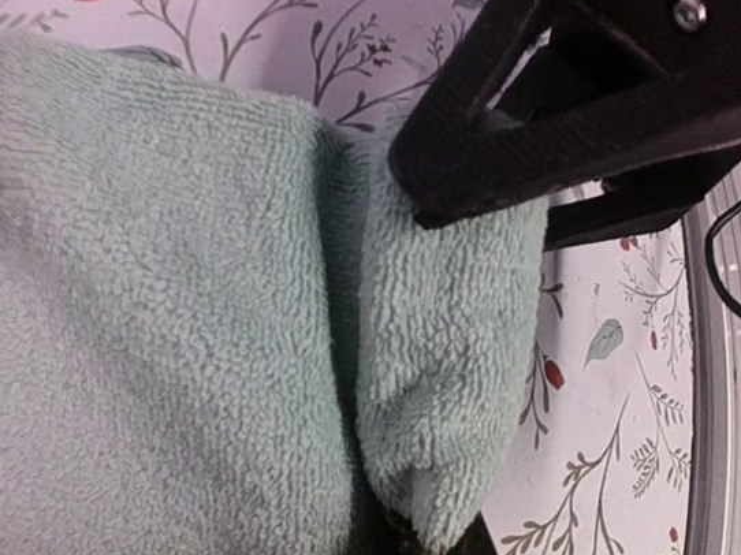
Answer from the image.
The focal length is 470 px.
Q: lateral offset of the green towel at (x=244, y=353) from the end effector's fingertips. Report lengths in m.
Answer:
Left 0.04 m.
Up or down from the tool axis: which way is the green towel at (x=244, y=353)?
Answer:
Up.
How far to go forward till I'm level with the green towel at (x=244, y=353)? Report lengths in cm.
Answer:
1 cm.
